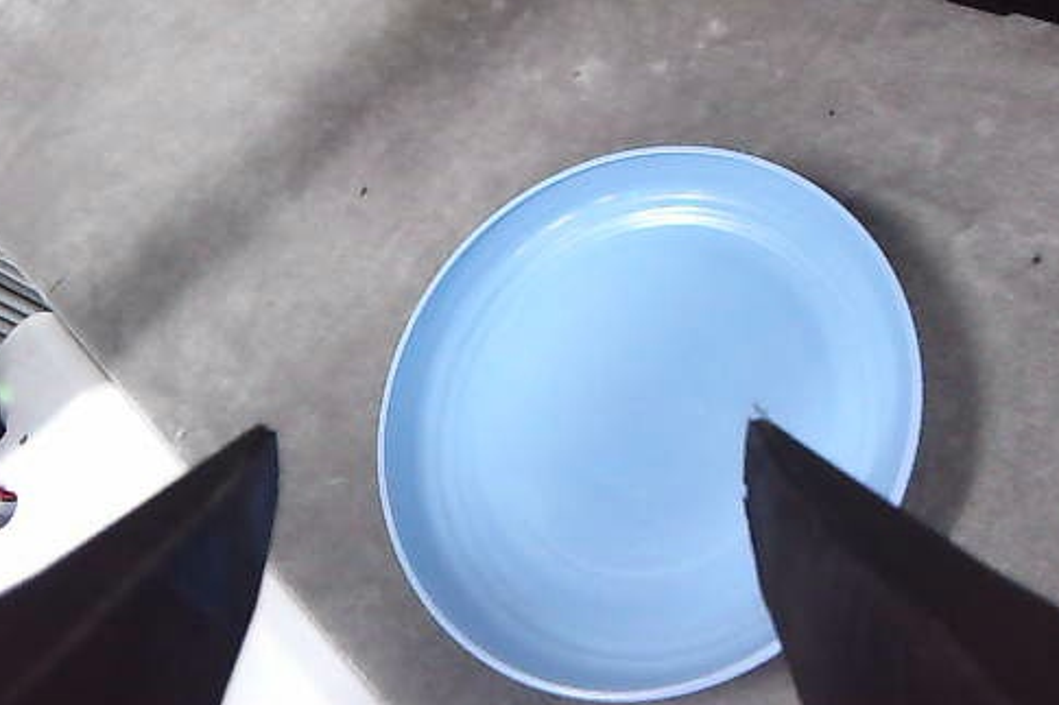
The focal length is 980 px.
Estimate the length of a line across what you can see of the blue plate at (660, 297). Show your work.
True span ≈ 19.7 cm
Edges: (462, 645), (822, 192)
Apparent span = √((822 - 462)² + (645 - 192)²) = 579 px
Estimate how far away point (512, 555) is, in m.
0.352
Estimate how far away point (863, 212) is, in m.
0.363
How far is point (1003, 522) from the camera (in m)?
0.294
